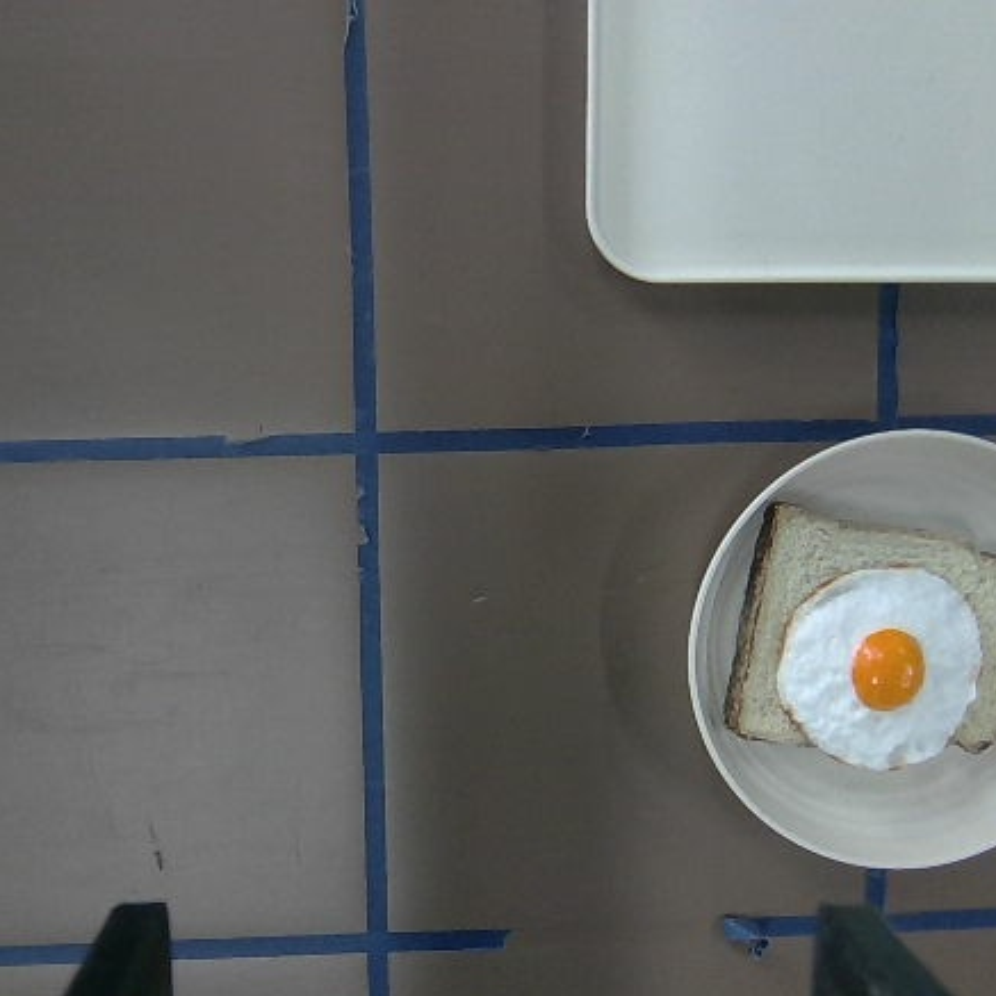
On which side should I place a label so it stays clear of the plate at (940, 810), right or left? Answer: Left.
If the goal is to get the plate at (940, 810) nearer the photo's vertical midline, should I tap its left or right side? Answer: Right.
